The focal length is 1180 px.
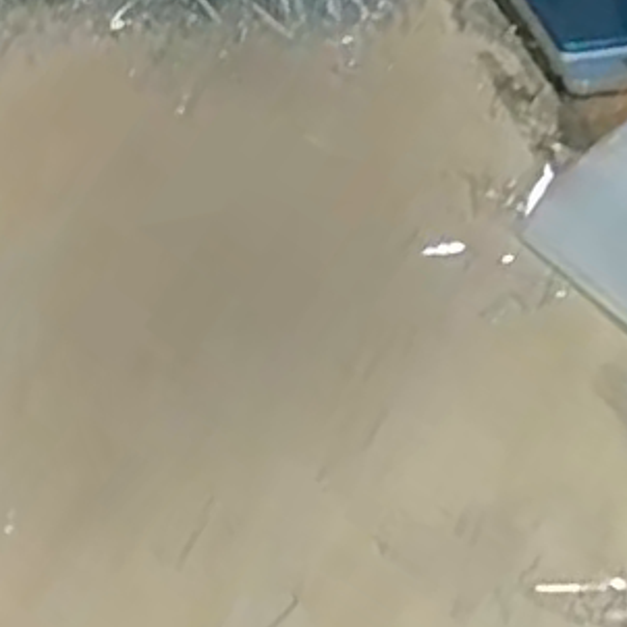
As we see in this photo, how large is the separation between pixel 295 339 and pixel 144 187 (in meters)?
0.126

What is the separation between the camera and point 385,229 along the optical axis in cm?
56.9

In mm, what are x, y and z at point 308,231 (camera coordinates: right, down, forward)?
(-3, -40, 570)

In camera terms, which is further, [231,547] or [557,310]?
[557,310]

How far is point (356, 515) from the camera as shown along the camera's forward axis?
46.7cm

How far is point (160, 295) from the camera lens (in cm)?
54.7

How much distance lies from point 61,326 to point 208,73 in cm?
19.3

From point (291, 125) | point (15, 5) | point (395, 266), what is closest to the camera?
point (395, 266)

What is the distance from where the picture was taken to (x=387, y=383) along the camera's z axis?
508 mm

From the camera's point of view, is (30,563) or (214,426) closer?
(30,563)

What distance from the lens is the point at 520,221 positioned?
57.5 cm

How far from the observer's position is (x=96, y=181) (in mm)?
594

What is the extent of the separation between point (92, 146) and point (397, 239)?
0.562 feet

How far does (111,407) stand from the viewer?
0.500 m

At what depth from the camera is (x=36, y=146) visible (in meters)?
0.609

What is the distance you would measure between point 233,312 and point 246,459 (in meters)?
0.083

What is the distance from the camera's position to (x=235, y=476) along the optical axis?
18.84 inches

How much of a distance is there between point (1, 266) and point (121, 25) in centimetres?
19.6

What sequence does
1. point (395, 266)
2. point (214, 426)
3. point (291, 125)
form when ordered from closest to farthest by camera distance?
point (214, 426)
point (395, 266)
point (291, 125)

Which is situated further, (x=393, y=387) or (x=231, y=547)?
(x=393, y=387)

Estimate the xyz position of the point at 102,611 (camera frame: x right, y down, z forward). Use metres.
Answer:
(-0.079, 0.111, 0.436)

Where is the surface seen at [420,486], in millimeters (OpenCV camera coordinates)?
(42, 69, 475)

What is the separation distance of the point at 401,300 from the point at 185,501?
0.140 meters
